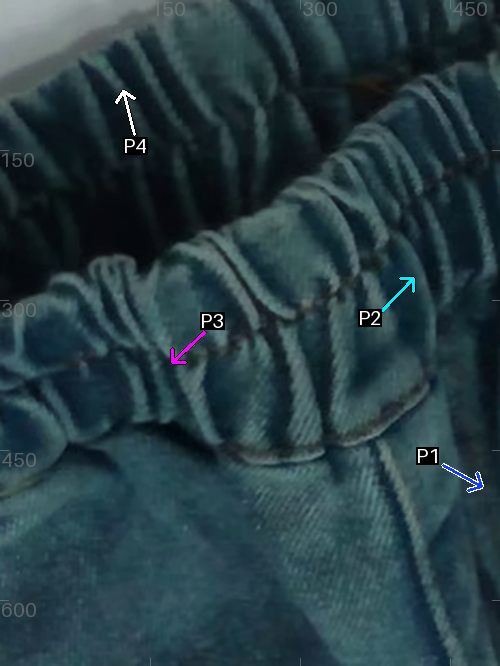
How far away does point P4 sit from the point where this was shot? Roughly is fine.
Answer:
Roughly 20 centimetres.
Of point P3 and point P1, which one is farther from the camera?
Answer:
Point P1.
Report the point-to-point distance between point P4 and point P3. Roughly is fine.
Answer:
Roughly 4 centimetres.
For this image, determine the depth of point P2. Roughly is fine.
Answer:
Roughly 21 centimetres.
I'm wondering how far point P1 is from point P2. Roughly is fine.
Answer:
Roughly 5 centimetres.
